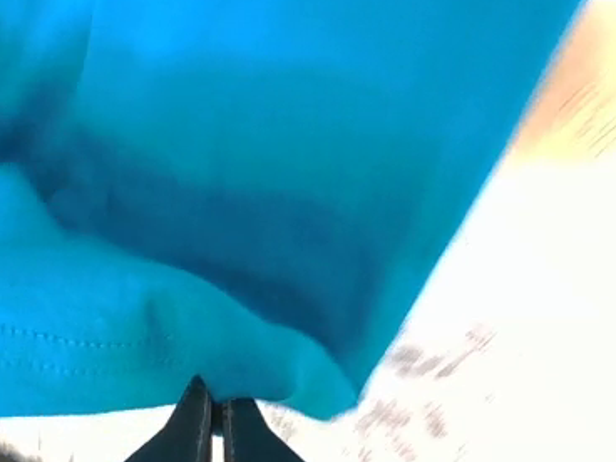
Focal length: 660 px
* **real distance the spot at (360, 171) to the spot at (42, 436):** 0.207 meters
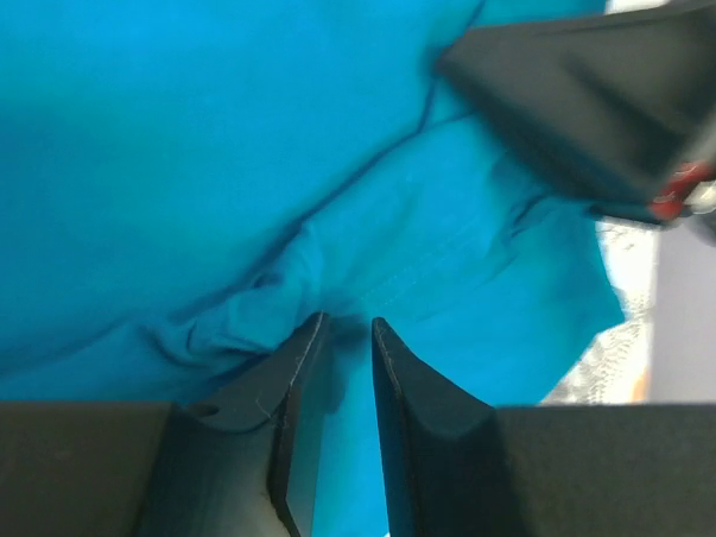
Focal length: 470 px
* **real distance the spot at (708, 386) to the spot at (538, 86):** 0.402 meters
